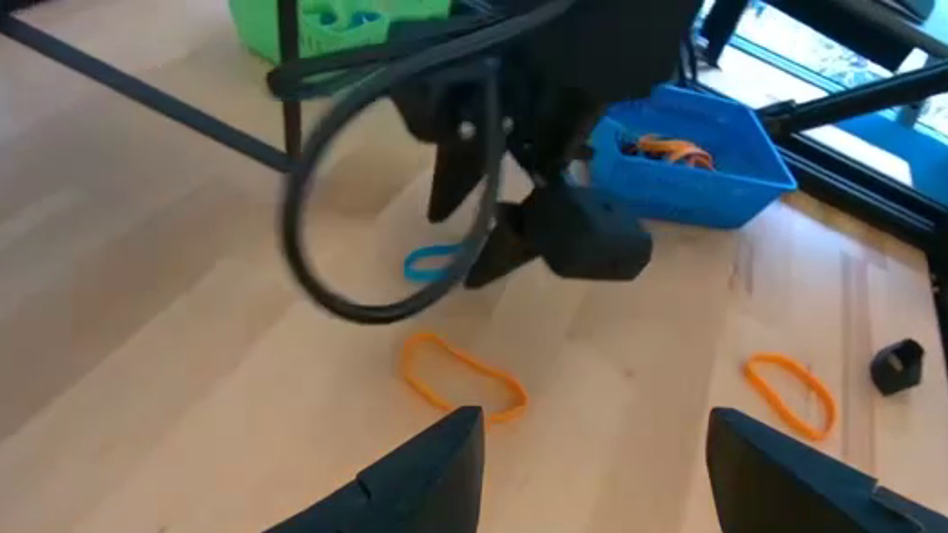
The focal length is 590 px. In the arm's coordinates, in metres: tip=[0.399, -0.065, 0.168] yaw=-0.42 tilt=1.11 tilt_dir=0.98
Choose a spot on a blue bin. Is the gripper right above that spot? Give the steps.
Blue bin: pixel (709, 198)
Where the gripper would land: below the image
Offset right in the image ≈ 0.162 m
Offset up in the image ≈ 0.307 m
Image right, in the arm's axes = (cos(yaw), sin(yaw)) = (cos(-0.42), sin(-0.42)) = (0.913, -0.408)
Image up, in the arm's axes = (-sin(yaw), cos(yaw)) = (0.408, 0.913)
Move = offset right × image right + offset up × image up = 0.162 × (0.913, -0.408) + 0.307 × (0.408, 0.913) = (0.273, 0.214) m
Target = tip + move = (0.399, -0.065) + (0.273, 0.214) = (0.672, 0.149) m
Distance to move = √(0.273² + 0.214²) = 0.347 m
Lined up (within 0.02 m)? 0.347 ≥ 0.02, so no
